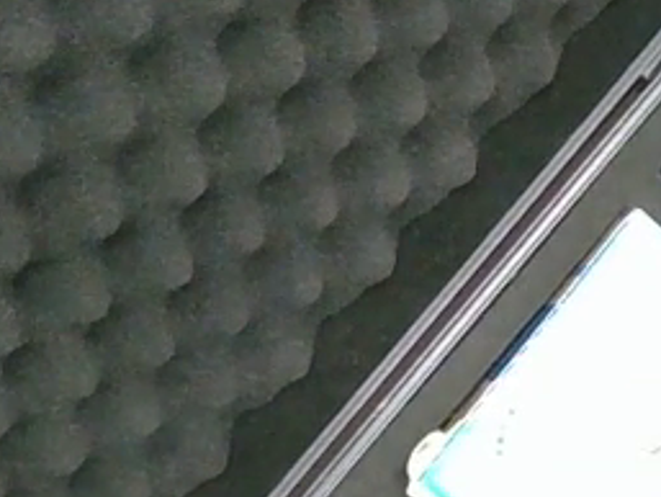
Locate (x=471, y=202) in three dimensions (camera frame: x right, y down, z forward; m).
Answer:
(0.037, -0.012, 0.289)

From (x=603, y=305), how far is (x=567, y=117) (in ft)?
0.163

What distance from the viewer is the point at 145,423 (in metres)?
0.264

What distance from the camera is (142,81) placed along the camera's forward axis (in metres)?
0.225

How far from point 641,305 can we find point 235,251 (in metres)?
0.105

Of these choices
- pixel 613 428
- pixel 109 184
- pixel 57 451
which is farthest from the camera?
pixel 613 428

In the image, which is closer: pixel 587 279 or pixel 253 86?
pixel 253 86

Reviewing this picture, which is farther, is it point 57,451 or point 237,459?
point 237,459

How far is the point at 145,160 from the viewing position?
9.23 inches

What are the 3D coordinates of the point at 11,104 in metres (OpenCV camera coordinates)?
(-0.058, -0.026, 0.208)

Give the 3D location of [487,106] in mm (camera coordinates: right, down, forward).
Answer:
(41, -36, 291)

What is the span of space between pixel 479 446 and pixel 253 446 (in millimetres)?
58

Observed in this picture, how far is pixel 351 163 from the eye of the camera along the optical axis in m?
0.271

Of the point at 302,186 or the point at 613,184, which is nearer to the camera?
the point at 302,186

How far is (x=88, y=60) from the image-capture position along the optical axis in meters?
0.215

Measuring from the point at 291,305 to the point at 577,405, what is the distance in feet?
0.251

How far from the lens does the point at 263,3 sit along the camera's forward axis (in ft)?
0.774

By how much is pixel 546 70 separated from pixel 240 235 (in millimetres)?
93

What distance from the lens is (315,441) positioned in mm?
278

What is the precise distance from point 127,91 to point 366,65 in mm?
63

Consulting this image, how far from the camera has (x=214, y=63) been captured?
0.233m

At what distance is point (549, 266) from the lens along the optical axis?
0.289m

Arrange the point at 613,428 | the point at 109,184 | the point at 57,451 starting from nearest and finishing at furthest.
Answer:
the point at 109,184 → the point at 57,451 → the point at 613,428
